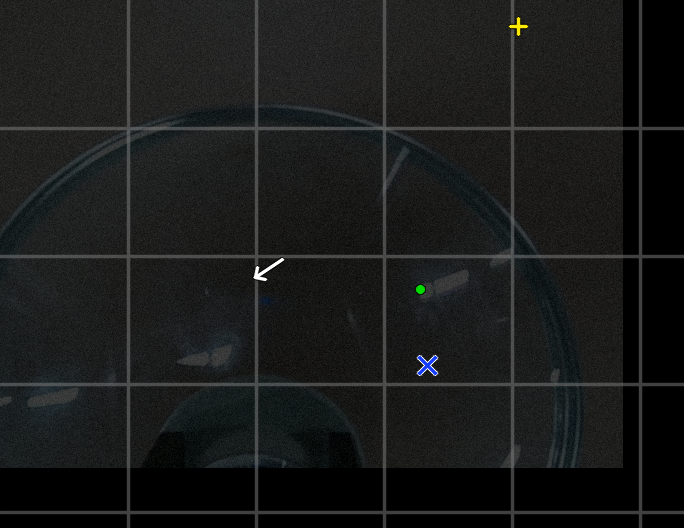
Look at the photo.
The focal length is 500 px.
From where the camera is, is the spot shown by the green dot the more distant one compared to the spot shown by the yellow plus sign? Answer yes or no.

No.

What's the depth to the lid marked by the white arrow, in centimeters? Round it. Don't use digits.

Thirty-one centimetres.

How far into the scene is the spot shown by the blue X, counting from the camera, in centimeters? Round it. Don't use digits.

Thirty centimetres.

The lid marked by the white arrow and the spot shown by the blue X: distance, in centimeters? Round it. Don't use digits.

Twelve centimetres.

